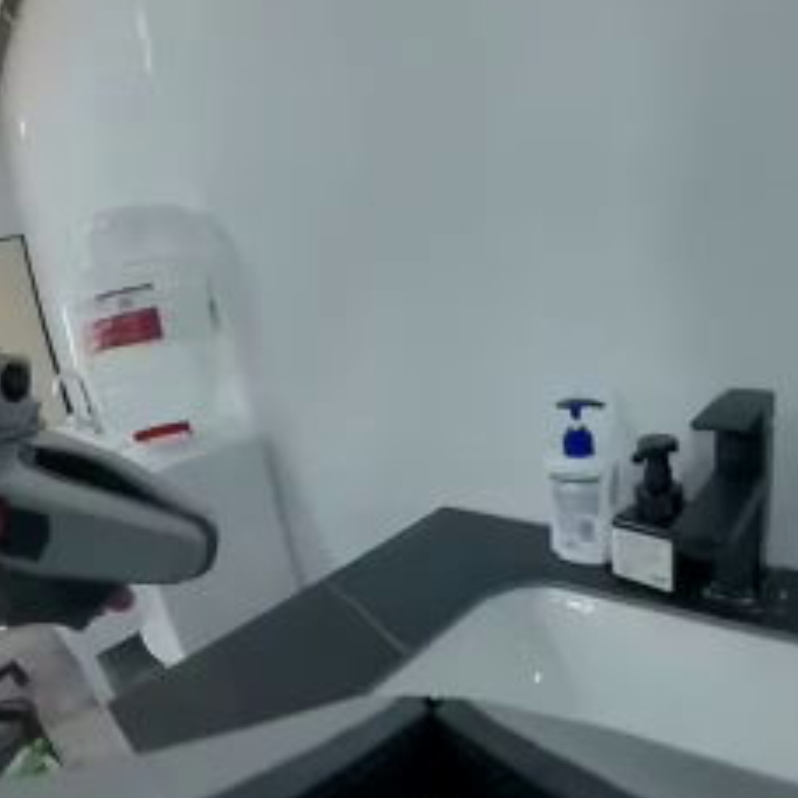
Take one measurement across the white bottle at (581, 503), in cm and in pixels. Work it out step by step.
True span: about 16.3 cm
Edge pixels: (581, 400), (581, 561)
Span in pixels = 561 - 400 = 161 px
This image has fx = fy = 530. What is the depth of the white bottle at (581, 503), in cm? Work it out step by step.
Distance = focal length * true span / span in pixels = 530 * 16.3 / 161 = 53.7 cm
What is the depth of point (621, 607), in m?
0.455
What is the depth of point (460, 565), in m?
0.573
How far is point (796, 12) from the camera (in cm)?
30.5
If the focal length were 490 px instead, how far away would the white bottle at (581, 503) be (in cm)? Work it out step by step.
Distance = focal length * true span / span in pixels = 490 * 16.3 / 161 = 49.6 cm
